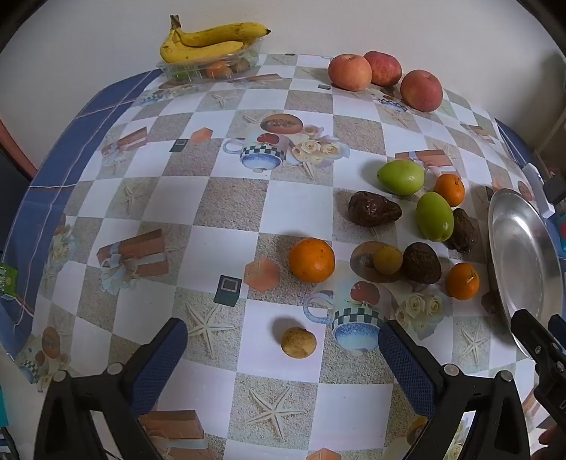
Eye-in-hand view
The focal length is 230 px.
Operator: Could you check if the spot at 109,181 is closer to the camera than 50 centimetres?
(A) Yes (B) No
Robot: (A) Yes
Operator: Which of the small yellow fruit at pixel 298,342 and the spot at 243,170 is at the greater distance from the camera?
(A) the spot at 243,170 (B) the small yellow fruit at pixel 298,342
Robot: (A) the spot at 243,170
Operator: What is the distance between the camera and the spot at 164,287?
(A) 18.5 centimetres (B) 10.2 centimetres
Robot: (A) 18.5 centimetres
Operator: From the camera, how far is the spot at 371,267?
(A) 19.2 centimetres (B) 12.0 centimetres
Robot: (A) 19.2 centimetres
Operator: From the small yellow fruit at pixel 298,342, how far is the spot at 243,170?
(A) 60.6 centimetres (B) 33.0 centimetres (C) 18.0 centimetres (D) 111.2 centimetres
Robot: (C) 18.0 centimetres
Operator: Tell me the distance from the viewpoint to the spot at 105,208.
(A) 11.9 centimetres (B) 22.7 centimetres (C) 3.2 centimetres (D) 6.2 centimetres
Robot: (B) 22.7 centimetres
